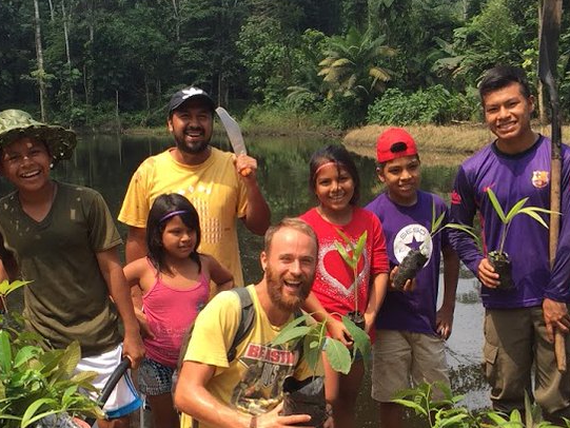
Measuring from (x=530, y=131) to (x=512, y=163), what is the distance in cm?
22

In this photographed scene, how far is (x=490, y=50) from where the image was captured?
94.7ft

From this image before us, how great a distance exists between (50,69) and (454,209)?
45.0 meters

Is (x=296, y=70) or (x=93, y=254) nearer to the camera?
(x=93, y=254)

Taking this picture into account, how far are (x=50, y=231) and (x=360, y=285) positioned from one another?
1439 mm

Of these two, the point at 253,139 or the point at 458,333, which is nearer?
the point at 458,333

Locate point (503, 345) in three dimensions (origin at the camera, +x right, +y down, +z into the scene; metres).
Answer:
(0.99, 0.60, 3.98)

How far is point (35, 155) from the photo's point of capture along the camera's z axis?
3609 millimetres

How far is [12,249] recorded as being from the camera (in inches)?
146

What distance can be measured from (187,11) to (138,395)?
4451cm

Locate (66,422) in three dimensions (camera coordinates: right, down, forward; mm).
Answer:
(-721, 688, 2843)

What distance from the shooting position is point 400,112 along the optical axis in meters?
29.7

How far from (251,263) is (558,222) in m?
7.71

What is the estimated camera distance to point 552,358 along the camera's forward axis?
3.89 meters

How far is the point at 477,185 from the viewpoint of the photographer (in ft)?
13.4

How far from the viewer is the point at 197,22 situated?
155ft

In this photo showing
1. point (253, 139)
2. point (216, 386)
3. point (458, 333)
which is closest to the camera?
point (216, 386)

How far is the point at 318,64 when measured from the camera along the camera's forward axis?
1408 inches

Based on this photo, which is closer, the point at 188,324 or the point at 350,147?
the point at 188,324

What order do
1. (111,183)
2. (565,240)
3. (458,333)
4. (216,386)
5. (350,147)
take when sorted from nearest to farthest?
1. (216,386)
2. (565,240)
3. (458,333)
4. (111,183)
5. (350,147)

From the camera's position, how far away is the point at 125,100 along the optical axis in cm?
4756

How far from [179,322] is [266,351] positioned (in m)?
0.74

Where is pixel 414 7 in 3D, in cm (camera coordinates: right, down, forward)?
(479, -756, 3359)
